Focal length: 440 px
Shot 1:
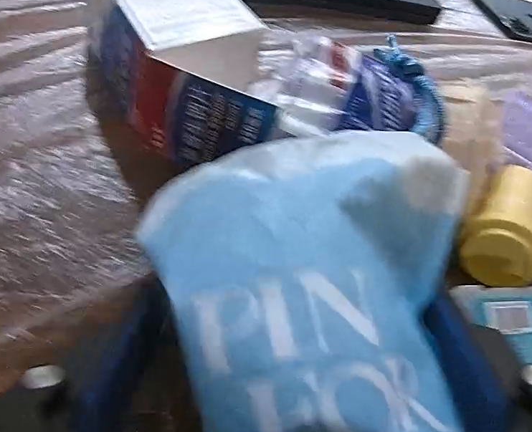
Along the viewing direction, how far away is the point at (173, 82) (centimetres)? Approximately 13.2cm
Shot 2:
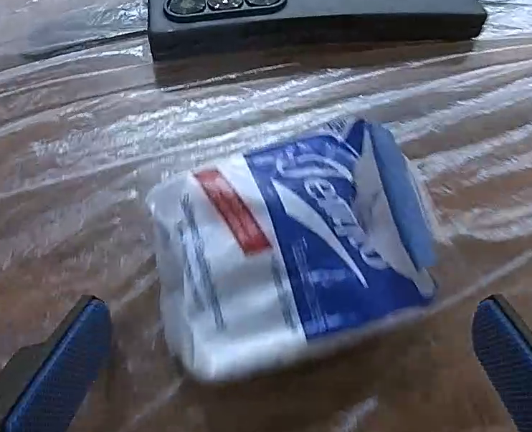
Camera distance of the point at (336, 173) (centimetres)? Approximately 11.4cm
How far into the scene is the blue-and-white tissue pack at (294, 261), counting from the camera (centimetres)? Approximately 10.6cm
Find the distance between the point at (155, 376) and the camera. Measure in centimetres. Approximately 11.6cm
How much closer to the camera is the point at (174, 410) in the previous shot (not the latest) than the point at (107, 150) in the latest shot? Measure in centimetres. 3.5cm
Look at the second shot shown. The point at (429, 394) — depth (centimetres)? Approximately 11.4cm
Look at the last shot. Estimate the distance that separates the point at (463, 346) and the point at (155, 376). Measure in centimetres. Approximately 9.1cm
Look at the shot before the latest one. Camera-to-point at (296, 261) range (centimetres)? Approximately 8.9cm
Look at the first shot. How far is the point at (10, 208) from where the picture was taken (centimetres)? Approximately 13.4cm
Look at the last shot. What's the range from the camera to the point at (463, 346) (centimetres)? Approximately 12.1cm
